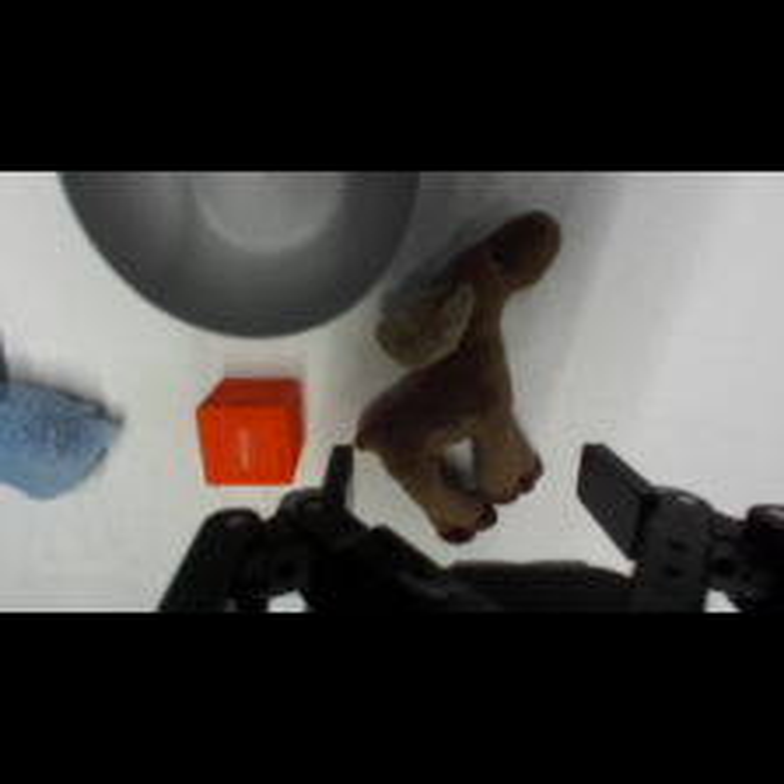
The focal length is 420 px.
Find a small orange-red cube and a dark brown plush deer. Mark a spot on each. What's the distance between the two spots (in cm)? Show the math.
Small orange-red cube: pixel (250, 428), depth ≈ 26.5 cm
Dark brown plush deer: pixel (460, 393), depth ≈ 25.5 cm
Gap in the image plane ≈ 13.1 cm
Depth gap = 26.5 − 25.5 = 1.0 cm
Distance = √(gap in the image plane² + depth gap²) = √(13.1² + 1.0²) = 13.1 cm
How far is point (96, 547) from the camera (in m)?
0.35
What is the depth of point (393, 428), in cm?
27.3
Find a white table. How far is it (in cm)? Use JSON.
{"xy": [684, 316], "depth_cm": 29.6}
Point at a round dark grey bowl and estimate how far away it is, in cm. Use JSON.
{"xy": [246, 246], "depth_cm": 26.7}
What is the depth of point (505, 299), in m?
0.24
